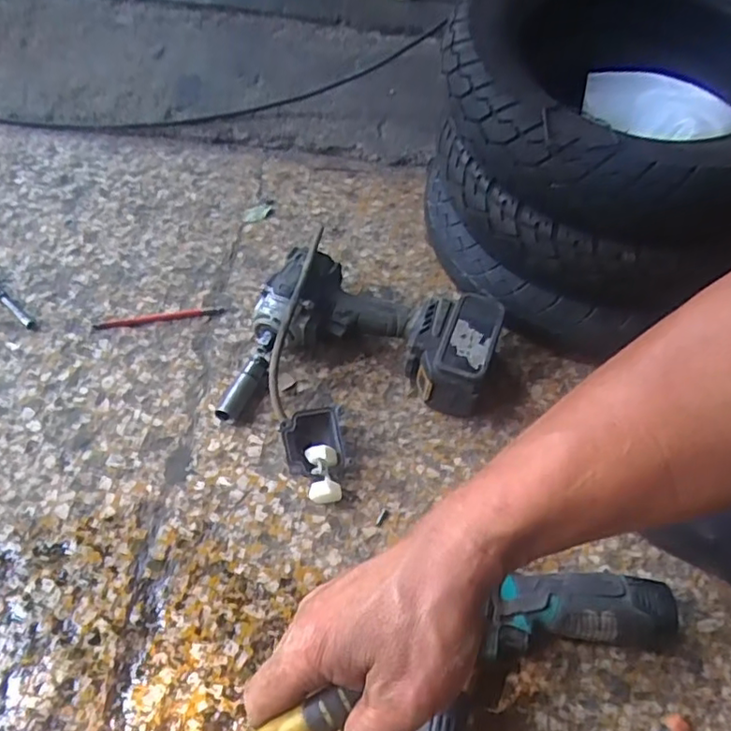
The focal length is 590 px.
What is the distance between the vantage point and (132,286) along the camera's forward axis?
2.232 ft

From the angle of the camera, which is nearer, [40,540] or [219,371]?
[40,540]

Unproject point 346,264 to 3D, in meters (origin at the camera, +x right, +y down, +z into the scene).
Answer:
(-0.024, -0.122, 0.730)

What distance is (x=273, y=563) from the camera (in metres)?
0.516

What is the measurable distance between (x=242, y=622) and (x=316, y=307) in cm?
31.3

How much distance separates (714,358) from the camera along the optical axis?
0.881 feet

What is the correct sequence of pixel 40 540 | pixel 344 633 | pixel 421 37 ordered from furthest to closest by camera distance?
pixel 421 37 > pixel 40 540 > pixel 344 633

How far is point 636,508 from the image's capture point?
0.889 ft

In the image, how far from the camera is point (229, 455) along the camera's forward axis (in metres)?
0.574

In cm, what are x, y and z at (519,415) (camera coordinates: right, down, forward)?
(16.1, 5.3, 63.0)

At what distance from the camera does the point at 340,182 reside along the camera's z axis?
0.808 meters

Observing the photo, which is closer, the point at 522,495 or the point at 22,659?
the point at 522,495

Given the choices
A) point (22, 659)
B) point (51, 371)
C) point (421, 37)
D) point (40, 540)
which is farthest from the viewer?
point (421, 37)

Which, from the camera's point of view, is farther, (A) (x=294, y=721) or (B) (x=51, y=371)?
(B) (x=51, y=371)

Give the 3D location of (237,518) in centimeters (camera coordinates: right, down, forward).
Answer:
(-11.9, 14.1, 53.7)

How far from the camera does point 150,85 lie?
32.79 inches

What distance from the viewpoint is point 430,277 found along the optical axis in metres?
0.725

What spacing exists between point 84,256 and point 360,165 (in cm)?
37.7

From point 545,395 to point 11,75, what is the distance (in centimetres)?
82.5

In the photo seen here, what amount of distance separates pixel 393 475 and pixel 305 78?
564 mm

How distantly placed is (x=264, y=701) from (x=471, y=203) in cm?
50.5

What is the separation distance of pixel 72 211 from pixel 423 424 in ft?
1.687

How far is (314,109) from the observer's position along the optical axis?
826mm
